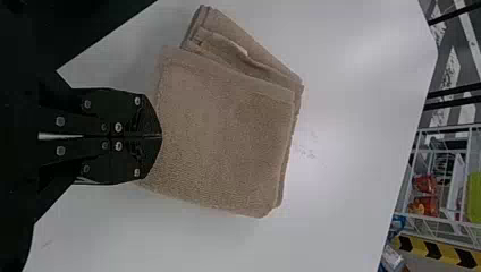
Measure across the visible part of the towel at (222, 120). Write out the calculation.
Actual span ≈ 20.1 cm
Opposite edges: (206, 205), (241, 28)
Apparent span = √((241 - 206)² + (205 - 28)²) = 180 px
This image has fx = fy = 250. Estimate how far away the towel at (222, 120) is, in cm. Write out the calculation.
Distance from the camera = focal length × actual span / apparent span = 250 × 20.1 / 180 = 27.9 cm
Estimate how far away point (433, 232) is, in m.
1.538
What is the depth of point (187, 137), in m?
0.239
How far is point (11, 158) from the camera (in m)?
0.091
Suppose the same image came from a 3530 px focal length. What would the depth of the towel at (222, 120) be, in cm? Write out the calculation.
Distance from the camera = focal length × actual span / apparent span = 3530 × 20.1 / 180 = 394.2 cm
